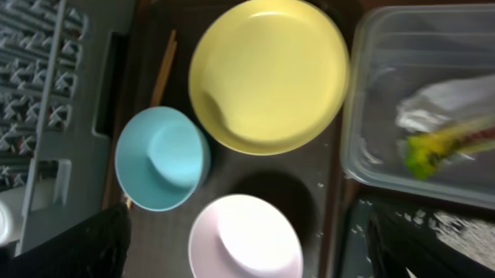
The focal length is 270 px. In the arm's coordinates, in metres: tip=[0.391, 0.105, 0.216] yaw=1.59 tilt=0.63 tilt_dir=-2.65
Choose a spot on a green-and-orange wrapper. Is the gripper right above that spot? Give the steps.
Green-and-orange wrapper: at (443, 139)
Where the gripper would land: (308, 182)
Offset right in the picture ≈ 0.120 m
Offset up in the picture ≈ 0.043 m
Picture right, in the arm's axes = (cos(yaw), sin(yaw)) = (cos(1.59), sin(1.59)) = (-0.019, 1.000)
Picture up, in the arm's axes = (-sin(yaw), cos(yaw)) = (-1.000, -0.019)
Move = offset right * picture right + offset up * picture up = 0.120 * (-0.019, 1.000) + 0.043 * (-1.000, -0.019) = (-0.045, 0.119) m
New position = tip + move = (0.391, 0.105) + (-0.045, 0.119) = (0.346, 0.224) m
Length of the move = sqrt((-0.045)^2 + 0.119^2) = 0.127 m
Lined up (within 0.02 m)? 0.127 >= 0.02, so no
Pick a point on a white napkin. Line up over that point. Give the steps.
White napkin: at (443, 104)
Where the gripper would land: (308, 182)
Offset right in the picture ≈ 0.125 m
Offset up in the picture ≈ 0.076 m
Picture right, in the arm's axes = (cos(yaw), sin(yaw)) = (cos(1.59), sin(1.59)) = (-0.019, 1.000)
Picture up, in the arm's axes = (-sin(yaw), cos(yaw)) = (-1.000, -0.019)
Move = offset right * picture right + offset up * picture up = 0.125 * (-0.019, 1.000) + 0.076 * (-1.000, -0.019) = (-0.078, 0.124) m
New position = tip + move = (0.391, 0.105) + (-0.078, 0.124) = (0.313, 0.229) m
Length of the move = sqrt((-0.078)^2 + 0.124^2) = 0.146 m
Lined up to begin with (within 0.02 m)? 0.146 >= 0.02, so no
